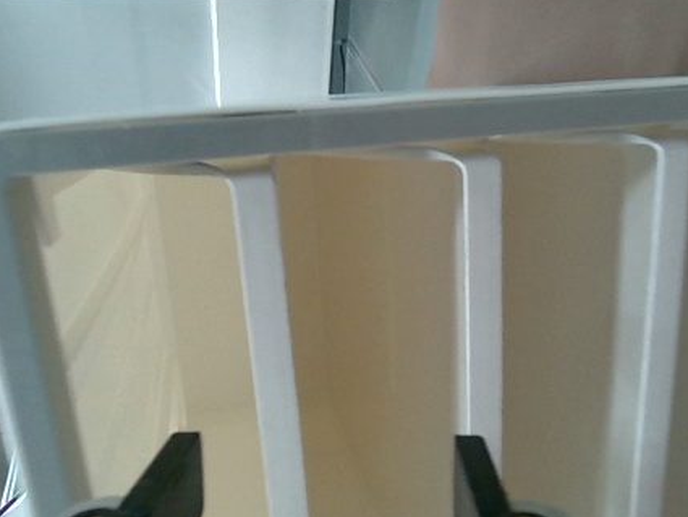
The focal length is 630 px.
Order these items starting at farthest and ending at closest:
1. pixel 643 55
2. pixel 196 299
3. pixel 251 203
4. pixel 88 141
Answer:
pixel 196 299 → pixel 643 55 → pixel 251 203 → pixel 88 141

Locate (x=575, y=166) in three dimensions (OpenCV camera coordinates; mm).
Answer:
(88, -35, 234)

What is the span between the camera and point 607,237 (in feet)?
0.760

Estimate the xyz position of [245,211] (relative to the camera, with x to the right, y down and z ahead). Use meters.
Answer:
(-0.028, -0.013, 0.178)

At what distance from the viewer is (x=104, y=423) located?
0.709 ft

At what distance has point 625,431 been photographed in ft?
0.783

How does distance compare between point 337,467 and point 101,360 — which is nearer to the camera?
point 101,360

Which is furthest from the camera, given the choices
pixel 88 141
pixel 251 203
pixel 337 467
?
pixel 337 467

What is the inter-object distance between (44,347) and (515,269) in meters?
0.171

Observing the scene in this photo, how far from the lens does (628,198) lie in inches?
8.62

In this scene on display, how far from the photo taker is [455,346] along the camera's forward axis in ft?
0.706

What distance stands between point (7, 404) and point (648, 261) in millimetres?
202

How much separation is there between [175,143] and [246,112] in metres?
0.020

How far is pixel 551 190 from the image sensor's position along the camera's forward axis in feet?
0.788

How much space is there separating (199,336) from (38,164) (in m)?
0.403

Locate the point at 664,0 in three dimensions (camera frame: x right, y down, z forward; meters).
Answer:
(0.167, -0.134, 0.317)

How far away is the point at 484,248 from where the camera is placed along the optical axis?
19.2 cm

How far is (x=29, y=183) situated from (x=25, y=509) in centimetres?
8.6

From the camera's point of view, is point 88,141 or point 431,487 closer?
point 88,141

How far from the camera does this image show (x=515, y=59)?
476 millimetres

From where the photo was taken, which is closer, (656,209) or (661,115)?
(661,115)

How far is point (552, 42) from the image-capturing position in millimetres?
423

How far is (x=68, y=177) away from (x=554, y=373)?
20.0 centimetres
